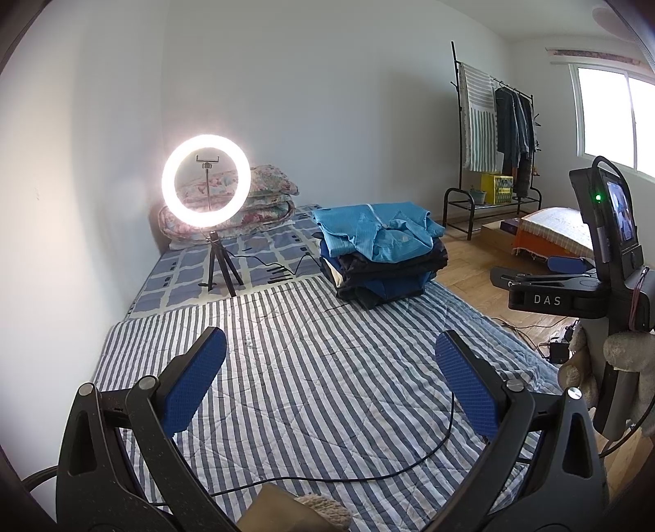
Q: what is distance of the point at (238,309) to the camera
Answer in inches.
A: 26.2 in
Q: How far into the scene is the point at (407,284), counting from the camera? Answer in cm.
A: 64.2 cm
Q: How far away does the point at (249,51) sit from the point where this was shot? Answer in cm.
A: 129.7 cm
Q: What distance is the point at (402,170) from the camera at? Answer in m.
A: 2.004 m
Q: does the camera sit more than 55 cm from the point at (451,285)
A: Yes
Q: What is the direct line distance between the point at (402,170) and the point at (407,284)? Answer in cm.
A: 164.6 cm
